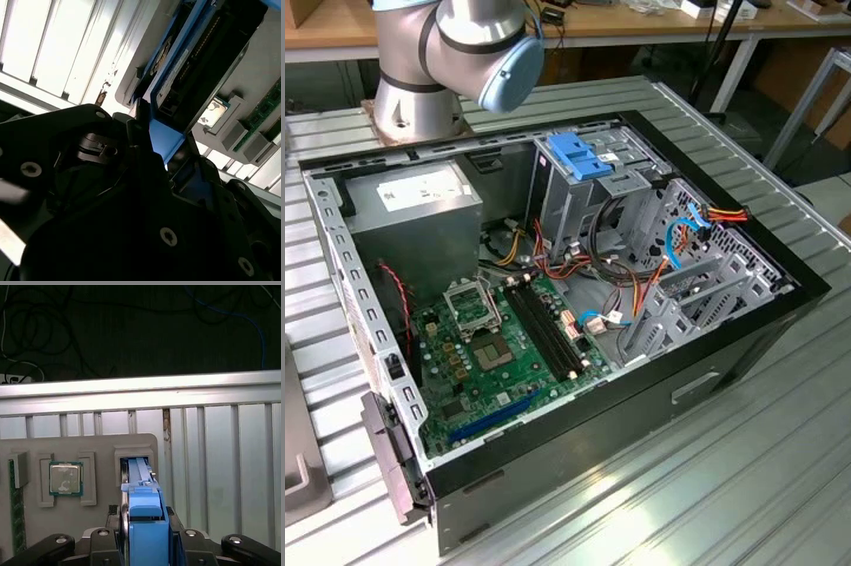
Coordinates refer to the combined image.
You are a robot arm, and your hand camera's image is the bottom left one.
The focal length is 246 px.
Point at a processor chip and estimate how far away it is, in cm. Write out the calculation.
Pixel: (65, 478)
Opposite edges: (49, 478), (82, 478)
Apparent size = 82 − 49 = 33 px
Real size ≈ 3.7 cm
Depth = focal length × real size / apparent size = 246 × 3.7 / 33 = 27.6 cm
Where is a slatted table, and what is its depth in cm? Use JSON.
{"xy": [228, 453], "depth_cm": 28.9}
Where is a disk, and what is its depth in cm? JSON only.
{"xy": [142, 501], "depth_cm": 13.3}
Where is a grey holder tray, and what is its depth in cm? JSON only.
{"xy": [98, 444], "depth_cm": 27.8}
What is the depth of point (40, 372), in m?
1.117
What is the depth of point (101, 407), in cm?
28.5
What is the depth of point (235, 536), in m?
0.108
